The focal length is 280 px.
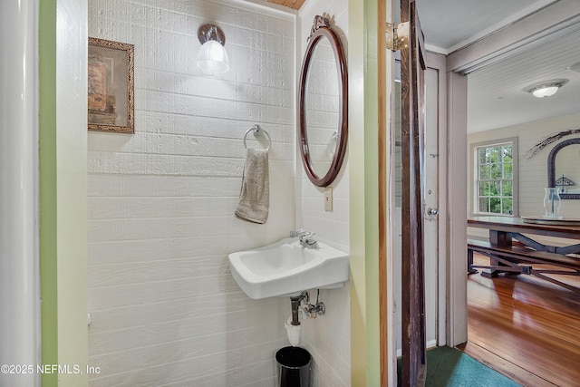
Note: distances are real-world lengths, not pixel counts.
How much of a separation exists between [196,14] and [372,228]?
1512 millimetres

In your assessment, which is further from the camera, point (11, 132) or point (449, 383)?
point (449, 383)

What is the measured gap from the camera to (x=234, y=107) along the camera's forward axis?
1667 mm

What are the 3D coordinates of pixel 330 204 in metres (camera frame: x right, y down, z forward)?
(0.21, 0.06, 1.48)

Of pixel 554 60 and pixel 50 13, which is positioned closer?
pixel 50 13

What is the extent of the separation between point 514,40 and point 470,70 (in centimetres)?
32

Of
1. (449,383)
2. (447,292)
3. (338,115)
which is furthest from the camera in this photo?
(447,292)

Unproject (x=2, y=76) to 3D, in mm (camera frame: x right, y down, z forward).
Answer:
(-381, -155, 374)

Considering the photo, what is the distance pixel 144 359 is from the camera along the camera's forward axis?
58.9 inches

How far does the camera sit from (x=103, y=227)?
143 centimetres

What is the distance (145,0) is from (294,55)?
34.0 inches

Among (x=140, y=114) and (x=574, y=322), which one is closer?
(x=140, y=114)

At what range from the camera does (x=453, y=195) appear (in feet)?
6.63

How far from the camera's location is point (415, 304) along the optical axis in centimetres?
123

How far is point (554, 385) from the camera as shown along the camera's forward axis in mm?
1628

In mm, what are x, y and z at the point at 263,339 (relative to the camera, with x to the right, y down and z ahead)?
(-164, 893, 1729)

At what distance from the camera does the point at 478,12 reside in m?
1.67

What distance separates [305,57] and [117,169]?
1.20 metres

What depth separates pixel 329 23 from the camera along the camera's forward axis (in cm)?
147

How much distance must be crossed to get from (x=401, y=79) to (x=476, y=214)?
6.12 meters

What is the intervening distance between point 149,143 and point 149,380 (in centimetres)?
126

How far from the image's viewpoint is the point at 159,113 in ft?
4.99

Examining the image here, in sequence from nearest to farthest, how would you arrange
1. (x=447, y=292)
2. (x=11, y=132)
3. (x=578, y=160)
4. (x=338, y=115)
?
(x=11, y=132) → (x=338, y=115) → (x=447, y=292) → (x=578, y=160)
